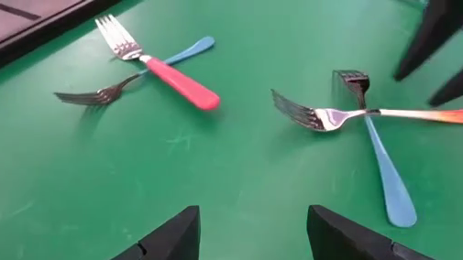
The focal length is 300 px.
> How far left or right should I steer the arm to line up with the orange fork @ (427, 115) in cm? Leave out the unit. Count left as positive.
-16.0
> how far do I still have to push forward to be even with the orange fork @ (427, 115)
In cm, please. Leave out the unit.
15.5
> What's the along-axis gap between the gripper tips and the pink-red fork @ (171, 78) in cm? Leave out the unit.
18.6
> Is the gripper to the left of the pink-red fork @ (171, 78) in the image? Write 1 for yes and 0 for no.
0
